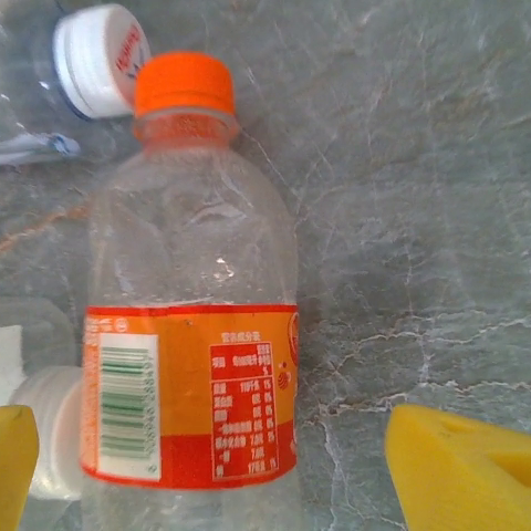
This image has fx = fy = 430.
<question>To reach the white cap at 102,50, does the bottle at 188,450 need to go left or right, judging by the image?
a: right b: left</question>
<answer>b</answer>
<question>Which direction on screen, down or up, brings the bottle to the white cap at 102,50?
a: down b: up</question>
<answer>b</answer>
